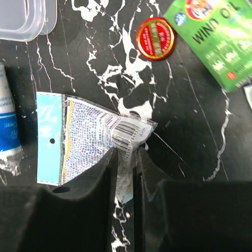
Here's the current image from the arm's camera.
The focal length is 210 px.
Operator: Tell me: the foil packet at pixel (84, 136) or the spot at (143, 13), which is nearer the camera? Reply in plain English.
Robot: The spot at (143, 13) is nearer.
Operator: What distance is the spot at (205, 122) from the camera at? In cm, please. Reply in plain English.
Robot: Around 13.8 cm.
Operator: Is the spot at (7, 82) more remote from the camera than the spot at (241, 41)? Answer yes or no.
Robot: Yes.
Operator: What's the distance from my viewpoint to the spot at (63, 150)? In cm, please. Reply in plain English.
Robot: I'd say 17.1 cm.
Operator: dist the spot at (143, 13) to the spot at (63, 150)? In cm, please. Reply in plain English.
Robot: My estimate is 11.9 cm.
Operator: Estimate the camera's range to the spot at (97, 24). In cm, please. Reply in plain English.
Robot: The camera is 14.9 cm from the spot at (97, 24).
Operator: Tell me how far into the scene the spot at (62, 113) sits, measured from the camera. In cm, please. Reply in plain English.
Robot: 16.6 cm, roughly.
